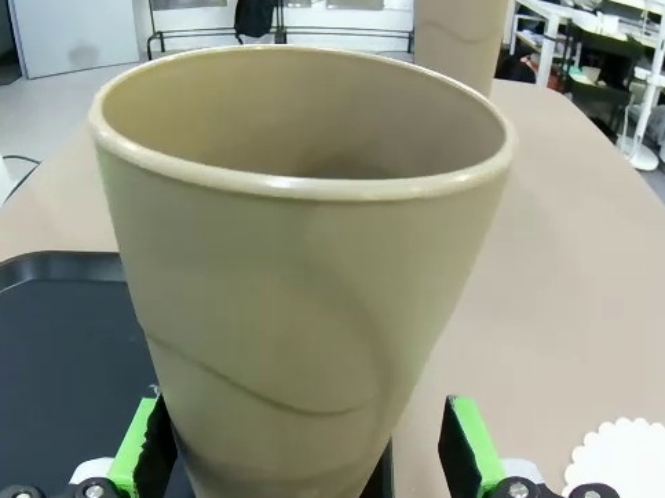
> I'm wondering how far the surface at (15,163) is from the surface at (541,178).
(a) 30.8 cm (b) 263.8 cm (c) 63.0 cm (d) 128.9 cm
(b) 263.8 cm
> I'm wondering how far the surface at (360,99) is from the surface at (351,194).
(a) 4.5 cm (b) 6.8 cm (c) 10.2 cm
(b) 6.8 cm
> I'm wondering how far the surface at (54,98) is from the surface at (342,233).
(a) 369.9 cm (b) 252.8 cm (c) 541.3 cm
(a) 369.9 cm
> Estimate how far from the lens the surface at (541,178) is.
(a) 24.0 cm (b) 41.4 cm
(b) 41.4 cm
> Could you estimate how far the surface at (54,98) is from the camera?
(a) 446.6 cm (b) 660.2 cm (c) 975.9 cm (d) 302.2 cm
(d) 302.2 cm
> Let me know the depth of the surface at (351,194).
(a) 10.6 cm (b) 3.4 cm (c) 6.0 cm (d) 2.0 cm
(c) 6.0 cm
